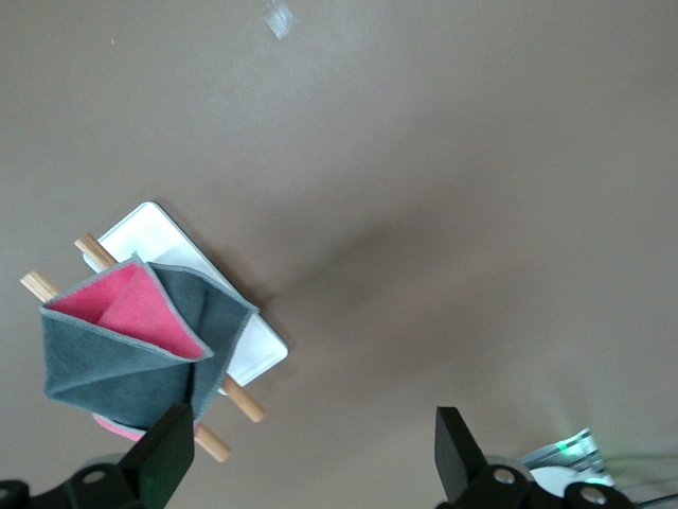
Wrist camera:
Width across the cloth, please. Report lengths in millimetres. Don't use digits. One hundred fifty-three millimetres
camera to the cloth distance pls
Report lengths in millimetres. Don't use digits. Three hundred thirty-six millimetres
